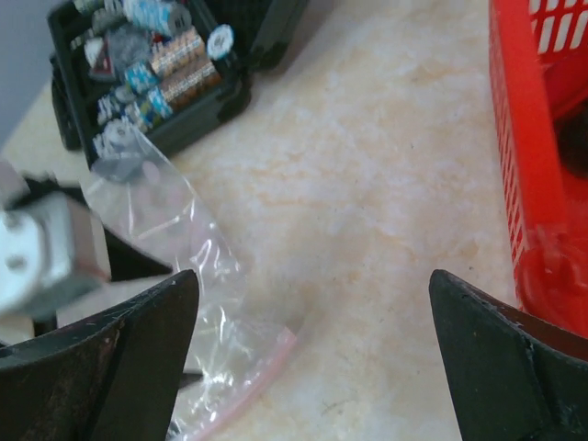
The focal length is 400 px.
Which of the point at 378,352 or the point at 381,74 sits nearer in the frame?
the point at 378,352

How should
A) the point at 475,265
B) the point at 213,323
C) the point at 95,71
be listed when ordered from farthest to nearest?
the point at 95,71 → the point at 213,323 → the point at 475,265

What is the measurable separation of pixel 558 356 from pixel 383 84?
0.425 meters

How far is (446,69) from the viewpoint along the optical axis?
0.427 m

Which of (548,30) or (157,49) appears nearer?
(548,30)

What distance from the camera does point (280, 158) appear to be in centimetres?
46.1

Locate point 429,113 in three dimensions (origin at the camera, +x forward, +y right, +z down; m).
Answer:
(0.417, 0.146, -0.115)

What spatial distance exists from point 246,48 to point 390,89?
17.3 centimetres

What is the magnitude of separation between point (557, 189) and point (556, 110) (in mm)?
264

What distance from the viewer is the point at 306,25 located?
1.697 ft

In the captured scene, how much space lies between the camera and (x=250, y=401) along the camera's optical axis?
0.382 m

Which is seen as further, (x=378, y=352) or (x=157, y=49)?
(x=157, y=49)

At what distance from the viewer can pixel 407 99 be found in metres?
0.431

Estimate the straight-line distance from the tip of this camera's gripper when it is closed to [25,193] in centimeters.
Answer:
13.0

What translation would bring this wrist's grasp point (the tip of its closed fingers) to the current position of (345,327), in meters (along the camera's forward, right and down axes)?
(0.224, 0.042, 0.080)

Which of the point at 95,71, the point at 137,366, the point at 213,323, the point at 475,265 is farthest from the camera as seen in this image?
the point at 95,71

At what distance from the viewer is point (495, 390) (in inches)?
3.55

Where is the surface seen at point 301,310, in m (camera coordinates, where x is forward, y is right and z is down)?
(0.394, 0.009, 0.089)

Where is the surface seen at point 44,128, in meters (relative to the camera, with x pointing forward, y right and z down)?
(0.620, -0.371, -0.138)

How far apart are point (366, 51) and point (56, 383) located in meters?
0.479

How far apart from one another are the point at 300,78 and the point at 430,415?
39.2 centimetres

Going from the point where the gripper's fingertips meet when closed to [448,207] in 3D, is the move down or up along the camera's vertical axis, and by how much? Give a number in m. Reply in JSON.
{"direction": "up", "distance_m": 0.034}

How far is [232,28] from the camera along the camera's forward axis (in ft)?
1.588

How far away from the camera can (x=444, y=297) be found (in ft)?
0.421

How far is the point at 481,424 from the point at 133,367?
89 mm

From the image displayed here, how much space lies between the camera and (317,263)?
0.404m

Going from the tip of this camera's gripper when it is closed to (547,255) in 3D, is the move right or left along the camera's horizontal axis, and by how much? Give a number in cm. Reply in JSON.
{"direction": "right", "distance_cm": 7.4}
